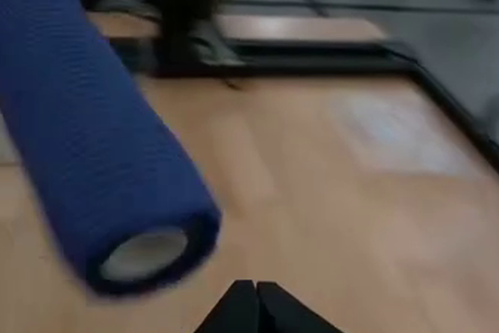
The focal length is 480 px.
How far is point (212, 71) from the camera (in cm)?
63.4
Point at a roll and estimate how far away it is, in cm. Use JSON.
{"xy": [126, 202], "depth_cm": 10.9}
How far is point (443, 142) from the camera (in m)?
0.617
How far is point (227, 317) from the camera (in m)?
0.084
